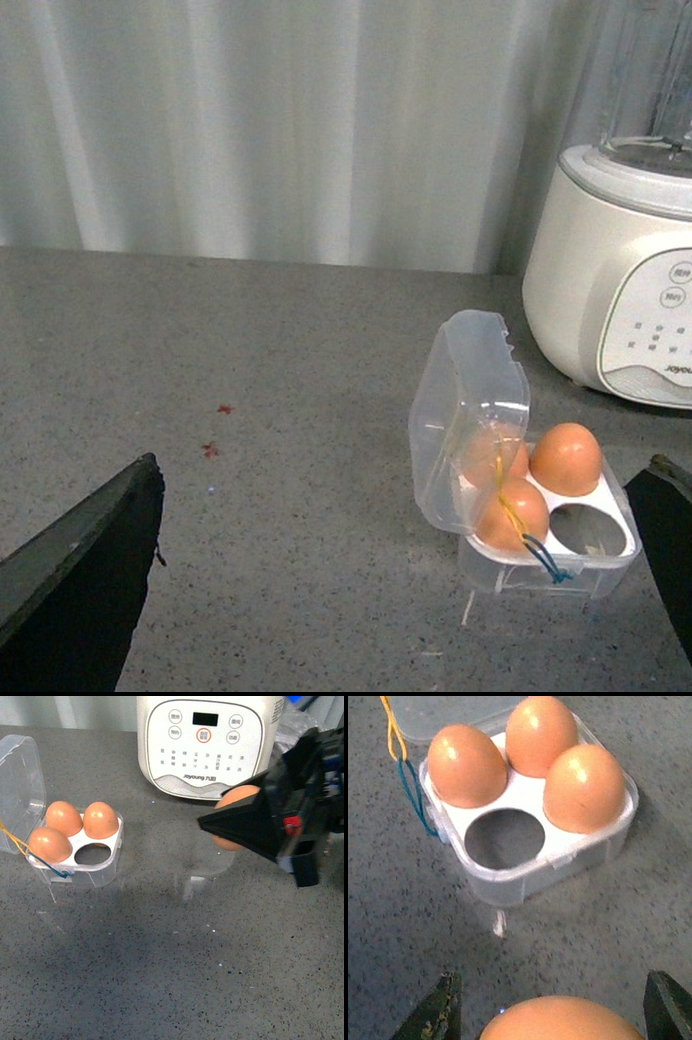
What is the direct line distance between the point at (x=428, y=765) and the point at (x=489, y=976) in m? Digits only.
0.123

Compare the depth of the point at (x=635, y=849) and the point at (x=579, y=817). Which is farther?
point at (x=635, y=849)

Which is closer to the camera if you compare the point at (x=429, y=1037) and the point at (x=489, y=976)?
point at (x=429, y=1037)

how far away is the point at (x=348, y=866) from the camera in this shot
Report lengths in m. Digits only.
0.272

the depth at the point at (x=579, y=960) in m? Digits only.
0.228

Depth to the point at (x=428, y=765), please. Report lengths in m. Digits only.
0.259

